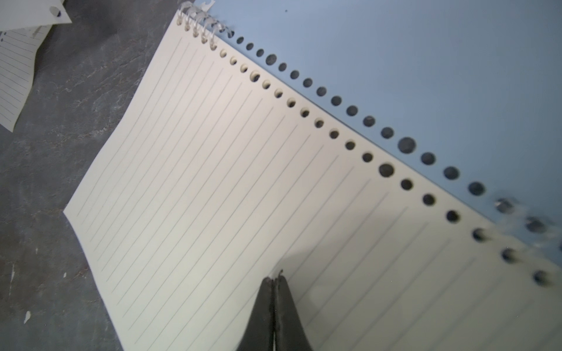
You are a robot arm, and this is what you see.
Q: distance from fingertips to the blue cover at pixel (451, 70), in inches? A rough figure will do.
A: about 5in
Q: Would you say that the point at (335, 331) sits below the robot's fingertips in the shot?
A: yes
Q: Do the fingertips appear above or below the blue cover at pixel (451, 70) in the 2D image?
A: below
